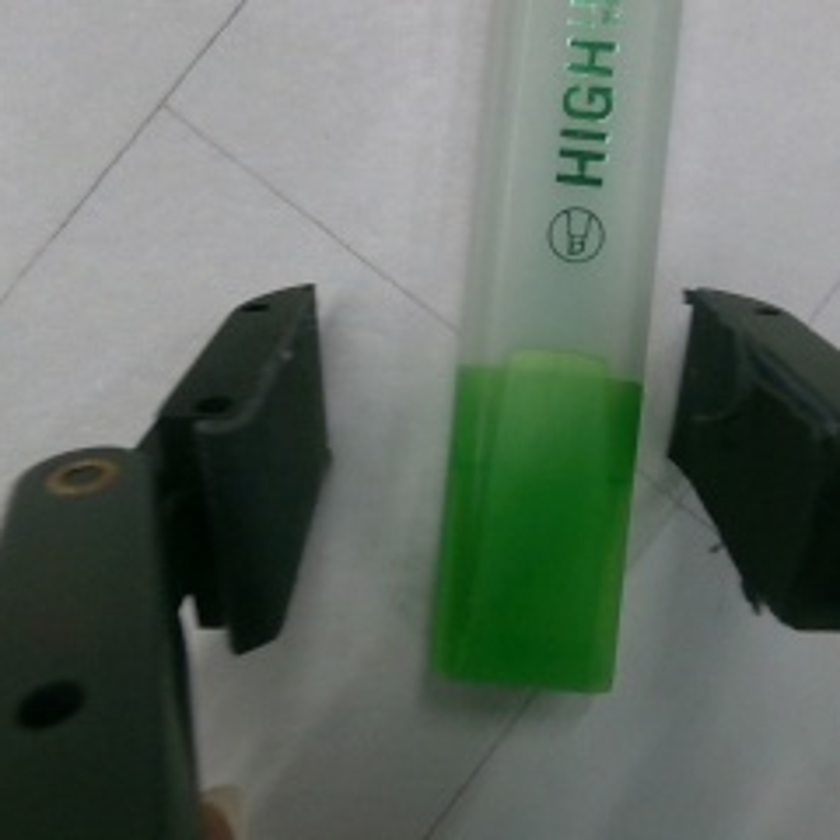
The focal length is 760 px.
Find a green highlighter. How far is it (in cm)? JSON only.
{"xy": [558, 306], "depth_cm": 9.6}
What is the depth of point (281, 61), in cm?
10.9
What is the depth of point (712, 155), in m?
0.11
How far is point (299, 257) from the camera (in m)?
0.11
